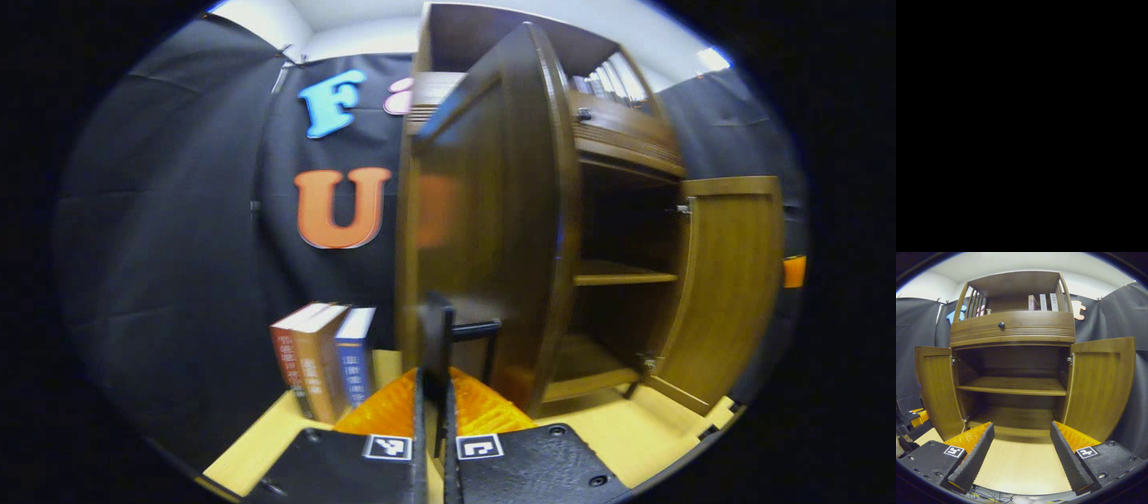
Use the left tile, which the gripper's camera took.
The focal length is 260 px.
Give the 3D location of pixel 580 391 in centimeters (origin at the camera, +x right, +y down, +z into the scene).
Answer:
(28.9, 33.7, 41.6)

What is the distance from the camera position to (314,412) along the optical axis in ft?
1.13

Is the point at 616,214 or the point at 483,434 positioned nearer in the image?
the point at 483,434

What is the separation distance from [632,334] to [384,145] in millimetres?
950

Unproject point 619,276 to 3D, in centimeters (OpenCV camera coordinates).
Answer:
(28.6, 4.5, 35.1)

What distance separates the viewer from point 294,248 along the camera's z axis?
0.71 meters

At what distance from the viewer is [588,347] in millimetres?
612

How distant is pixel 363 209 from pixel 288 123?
0.47 meters

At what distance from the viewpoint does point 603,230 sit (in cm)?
66.7

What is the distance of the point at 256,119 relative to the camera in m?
0.55

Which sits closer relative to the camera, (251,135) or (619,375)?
(619,375)

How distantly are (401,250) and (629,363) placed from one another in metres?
0.64

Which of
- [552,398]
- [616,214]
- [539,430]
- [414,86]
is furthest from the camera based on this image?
[616,214]

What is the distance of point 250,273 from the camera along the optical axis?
23.49 inches

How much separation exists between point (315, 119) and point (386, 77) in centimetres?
31.7

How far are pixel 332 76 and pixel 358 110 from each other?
0.24 metres

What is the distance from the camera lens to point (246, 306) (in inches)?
22.69

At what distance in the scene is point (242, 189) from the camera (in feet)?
1.82

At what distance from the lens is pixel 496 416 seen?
0.264ft

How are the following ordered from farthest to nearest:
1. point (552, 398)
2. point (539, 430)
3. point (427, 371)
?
1. point (552, 398)
2. point (427, 371)
3. point (539, 430)

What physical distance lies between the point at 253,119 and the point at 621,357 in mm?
1374

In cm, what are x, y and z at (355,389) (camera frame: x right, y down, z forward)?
(-15.1, 25.8, 34.1)

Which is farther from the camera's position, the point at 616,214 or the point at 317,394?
the point at 616,214
